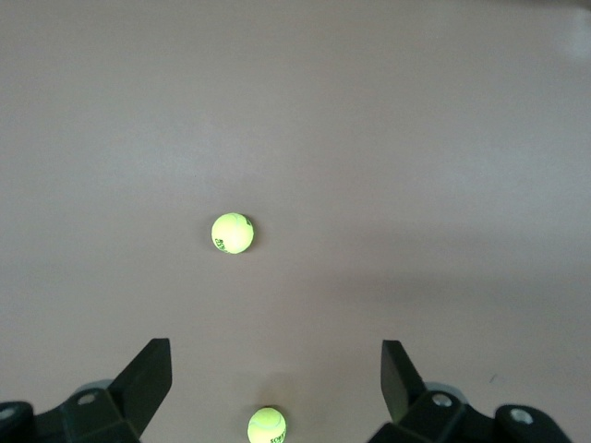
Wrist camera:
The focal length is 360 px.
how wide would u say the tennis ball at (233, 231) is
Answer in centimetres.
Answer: Approximately 6.7 centimetres
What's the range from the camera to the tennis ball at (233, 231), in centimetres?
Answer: Approximately 57.4 centimetres
